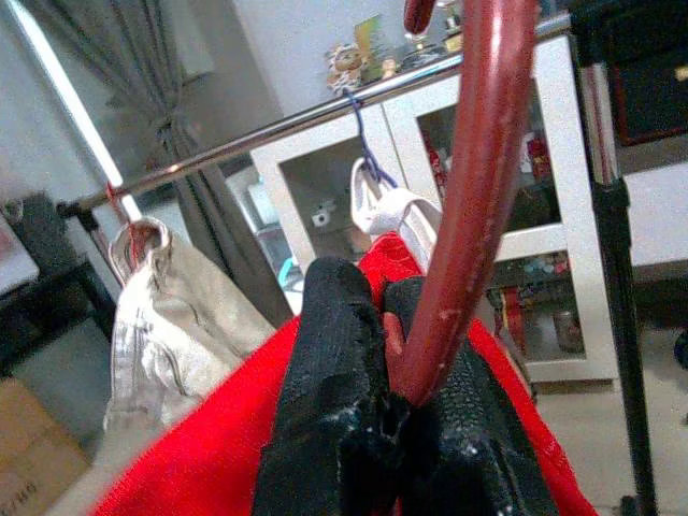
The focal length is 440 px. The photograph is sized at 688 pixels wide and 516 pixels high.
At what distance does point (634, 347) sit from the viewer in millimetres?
530

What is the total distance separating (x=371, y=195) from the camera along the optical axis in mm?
510

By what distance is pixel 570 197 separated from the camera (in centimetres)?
82.7

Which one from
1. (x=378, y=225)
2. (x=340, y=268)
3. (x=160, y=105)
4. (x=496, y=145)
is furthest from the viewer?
(x=160, y=105)

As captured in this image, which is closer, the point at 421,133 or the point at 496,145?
the point at 496,145

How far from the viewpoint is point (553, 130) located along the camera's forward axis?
31.06 inches

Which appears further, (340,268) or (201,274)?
(201,274)

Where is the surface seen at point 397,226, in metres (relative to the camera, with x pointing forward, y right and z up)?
(0.424, 0.055, 0.026)

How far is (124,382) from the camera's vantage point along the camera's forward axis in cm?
58.8

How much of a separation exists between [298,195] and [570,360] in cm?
74.8

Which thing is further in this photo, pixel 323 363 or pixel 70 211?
pixel 70 211

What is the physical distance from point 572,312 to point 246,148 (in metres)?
0.840

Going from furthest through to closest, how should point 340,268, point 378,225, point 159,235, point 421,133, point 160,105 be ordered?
point 160,105
point 421,133
point 159,235
point 378,225
point 340,268

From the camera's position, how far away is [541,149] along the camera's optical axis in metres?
0.845

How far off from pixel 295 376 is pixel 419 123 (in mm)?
879

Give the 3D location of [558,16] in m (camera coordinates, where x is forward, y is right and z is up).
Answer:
(0.375, 0.191, 0.208)

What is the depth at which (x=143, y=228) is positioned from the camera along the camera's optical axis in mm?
668

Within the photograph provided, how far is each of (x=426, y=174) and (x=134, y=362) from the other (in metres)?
0.645

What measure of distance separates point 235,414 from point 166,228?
0.621 m

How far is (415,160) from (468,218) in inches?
34.60

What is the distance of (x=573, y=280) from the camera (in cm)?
89.0

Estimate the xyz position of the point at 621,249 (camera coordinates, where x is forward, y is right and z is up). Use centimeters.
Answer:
(46.6, 30.8, 0.3)

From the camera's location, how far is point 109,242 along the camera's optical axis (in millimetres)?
698
